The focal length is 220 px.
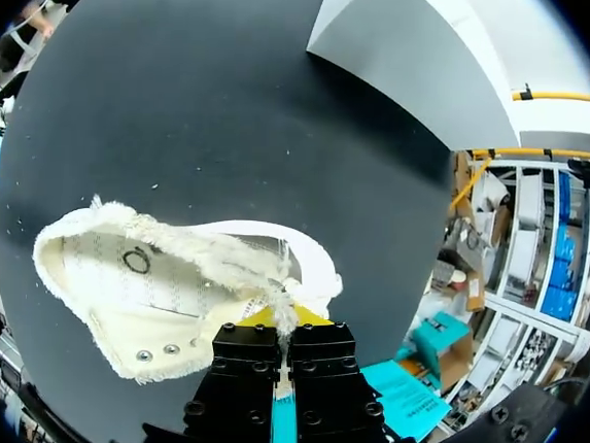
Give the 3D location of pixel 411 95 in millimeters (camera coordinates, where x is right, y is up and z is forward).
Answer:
(143, 154, 205)

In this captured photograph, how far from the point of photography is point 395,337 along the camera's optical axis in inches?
11.55

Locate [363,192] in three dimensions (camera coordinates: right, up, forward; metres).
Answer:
(0.075, 0.032, 0.228)

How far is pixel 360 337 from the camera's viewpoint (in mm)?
260

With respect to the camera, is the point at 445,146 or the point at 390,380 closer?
the point at 390,380

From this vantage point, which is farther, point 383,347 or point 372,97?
point 383,347

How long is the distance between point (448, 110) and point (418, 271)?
0.764 ft

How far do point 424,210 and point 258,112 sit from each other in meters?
0.253

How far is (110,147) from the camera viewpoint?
0.430ft

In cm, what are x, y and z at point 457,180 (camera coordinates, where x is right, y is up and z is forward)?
(135.5, 34.4, 141.7)

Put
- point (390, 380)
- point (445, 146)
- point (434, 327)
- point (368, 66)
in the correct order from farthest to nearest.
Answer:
point (434, 327) > point (445, 146) > point (390, 380) > point (368, 66)

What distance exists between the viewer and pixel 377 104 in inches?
8.81

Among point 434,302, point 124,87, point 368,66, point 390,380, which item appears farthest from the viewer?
point 434,302

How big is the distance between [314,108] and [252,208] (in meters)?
0.116

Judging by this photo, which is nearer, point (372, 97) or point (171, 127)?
point (171, 127)

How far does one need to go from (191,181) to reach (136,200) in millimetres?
52

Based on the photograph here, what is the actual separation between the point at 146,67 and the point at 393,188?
0.302m

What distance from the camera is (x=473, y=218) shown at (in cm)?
135.0

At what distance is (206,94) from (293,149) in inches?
3.82

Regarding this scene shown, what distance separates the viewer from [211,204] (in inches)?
6.83

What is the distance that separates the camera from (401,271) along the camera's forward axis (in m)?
0.269

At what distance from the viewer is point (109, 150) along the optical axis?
0.131 metres

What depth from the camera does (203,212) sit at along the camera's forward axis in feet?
0.563
